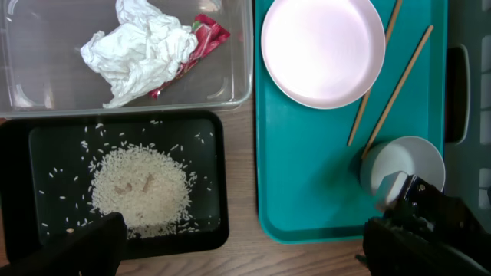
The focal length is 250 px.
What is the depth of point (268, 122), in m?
0.370
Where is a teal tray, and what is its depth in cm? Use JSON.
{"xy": [316, 206], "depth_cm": 38.8}
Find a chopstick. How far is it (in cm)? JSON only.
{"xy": [430, 27], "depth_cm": 39.0}
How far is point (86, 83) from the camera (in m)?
0.335
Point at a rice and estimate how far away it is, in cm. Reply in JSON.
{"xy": [140, 183], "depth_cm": 35.1}
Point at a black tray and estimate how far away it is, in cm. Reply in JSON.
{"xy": [40, 141], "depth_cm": 33.1}
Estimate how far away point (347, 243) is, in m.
0.401
